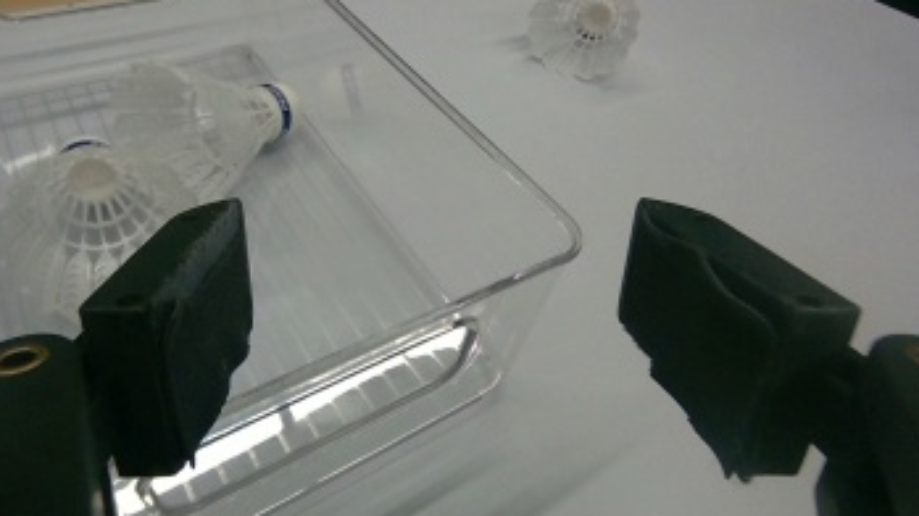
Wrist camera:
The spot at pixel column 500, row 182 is 7 cm above the work surface.
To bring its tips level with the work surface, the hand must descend 11 cm.
